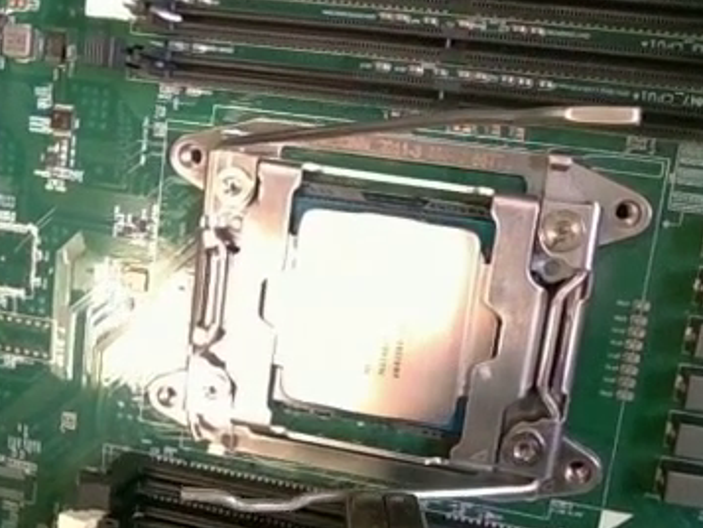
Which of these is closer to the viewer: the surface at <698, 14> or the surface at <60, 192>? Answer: the surface at <698, 14>
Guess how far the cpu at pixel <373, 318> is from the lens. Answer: approx. 16.2 cm
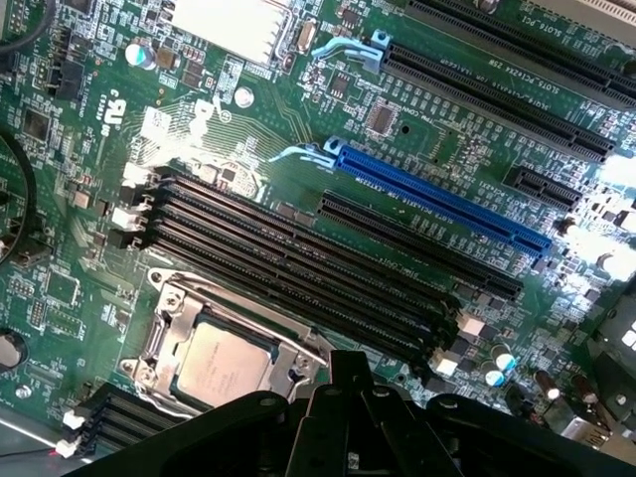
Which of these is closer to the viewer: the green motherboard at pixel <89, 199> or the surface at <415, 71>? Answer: the surface at <415, 71>
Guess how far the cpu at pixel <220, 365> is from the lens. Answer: approx. 18.5 cm
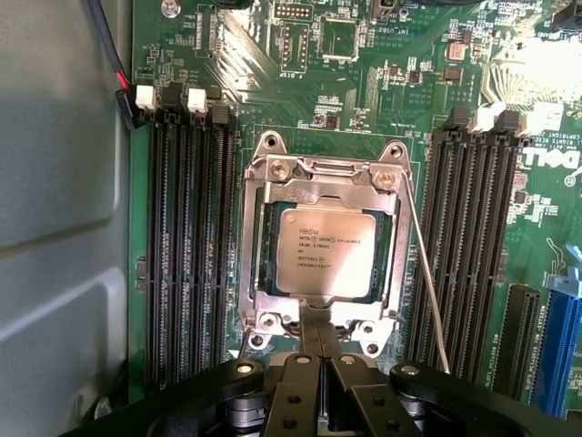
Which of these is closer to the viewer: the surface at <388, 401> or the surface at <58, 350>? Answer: the surface at <388, 401>
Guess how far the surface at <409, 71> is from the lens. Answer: approx. 15.5 cm
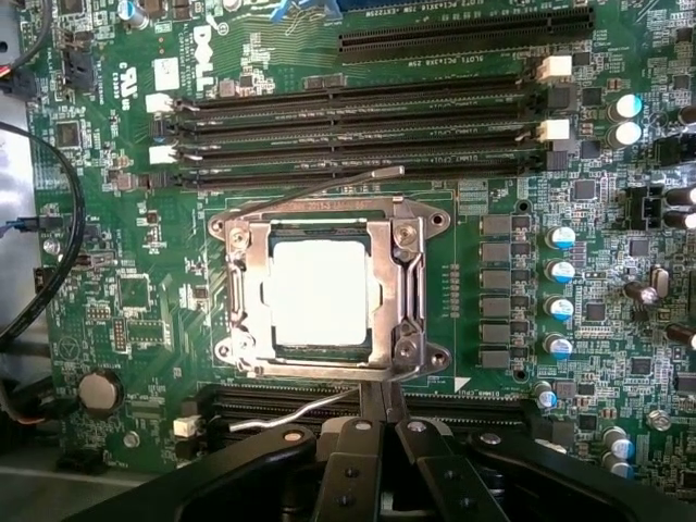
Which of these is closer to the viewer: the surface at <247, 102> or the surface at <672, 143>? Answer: the surface at <672, 143>
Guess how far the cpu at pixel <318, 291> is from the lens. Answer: approx. 17.2 cm
